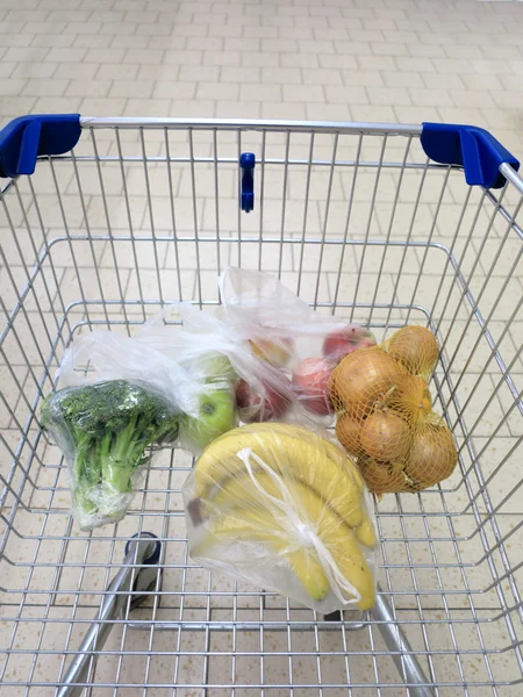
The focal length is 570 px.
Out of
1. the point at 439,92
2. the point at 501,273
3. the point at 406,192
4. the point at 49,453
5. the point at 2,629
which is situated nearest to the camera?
the point at 2,629

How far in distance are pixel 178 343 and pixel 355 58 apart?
2.31 meters

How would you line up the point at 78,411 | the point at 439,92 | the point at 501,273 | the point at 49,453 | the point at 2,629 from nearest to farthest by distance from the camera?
the point at 78,411, the point at 2,629, the point at 49,453, the point at 501,273, the point at 439,92

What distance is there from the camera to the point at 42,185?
6.02 feet

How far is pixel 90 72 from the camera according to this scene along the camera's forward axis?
7.87 feet

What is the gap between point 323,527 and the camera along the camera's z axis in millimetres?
560

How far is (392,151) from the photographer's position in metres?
2.05

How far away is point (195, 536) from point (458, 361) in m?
0.95

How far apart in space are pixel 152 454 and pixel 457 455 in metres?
0.37

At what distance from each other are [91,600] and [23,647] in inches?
5.0

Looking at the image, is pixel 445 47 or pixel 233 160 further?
pixel 445 47

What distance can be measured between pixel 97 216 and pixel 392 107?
4.21 feet

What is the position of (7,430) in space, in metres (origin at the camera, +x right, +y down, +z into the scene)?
(-0.54, 0.17, 1.21)

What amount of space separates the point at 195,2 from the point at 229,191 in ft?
5.82

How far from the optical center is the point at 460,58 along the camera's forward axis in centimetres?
265

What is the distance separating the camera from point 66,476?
3.33 ft

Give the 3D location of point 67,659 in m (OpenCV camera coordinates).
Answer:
(-0.32, 0.51, 0.93)

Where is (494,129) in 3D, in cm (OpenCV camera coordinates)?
(89, -84, 217)

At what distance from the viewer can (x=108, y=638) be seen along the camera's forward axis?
0.96 metres

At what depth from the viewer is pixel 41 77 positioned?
2355 mm

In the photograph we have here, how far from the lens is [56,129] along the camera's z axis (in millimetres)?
654

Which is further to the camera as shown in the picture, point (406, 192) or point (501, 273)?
point (406, 192)
